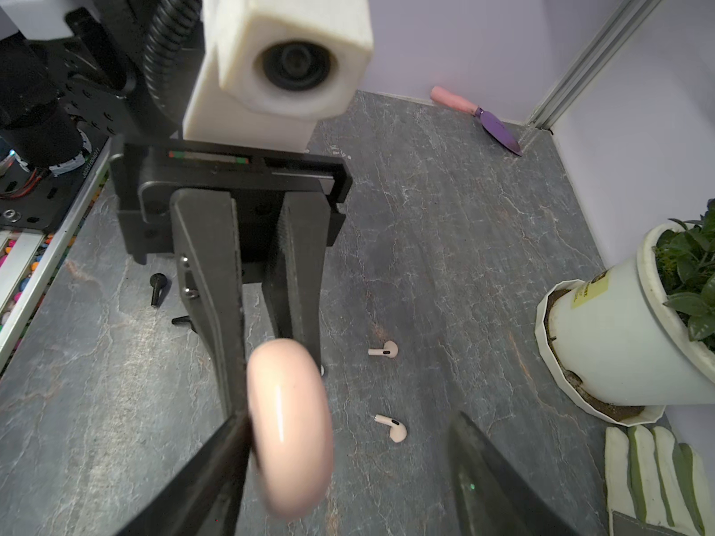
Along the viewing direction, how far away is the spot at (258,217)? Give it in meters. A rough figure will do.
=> 0.13
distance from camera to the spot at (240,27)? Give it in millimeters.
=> 62
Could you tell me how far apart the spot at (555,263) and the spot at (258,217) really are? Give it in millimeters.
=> 466
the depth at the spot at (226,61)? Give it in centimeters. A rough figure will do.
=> 7
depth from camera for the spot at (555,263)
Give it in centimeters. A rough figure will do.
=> 46
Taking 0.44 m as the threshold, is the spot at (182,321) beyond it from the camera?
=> no
